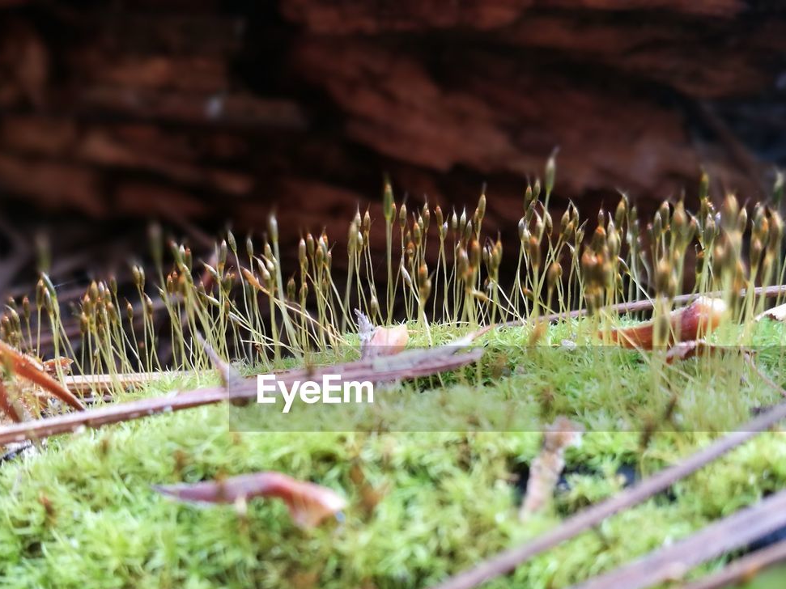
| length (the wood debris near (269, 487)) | 0.016 metres |
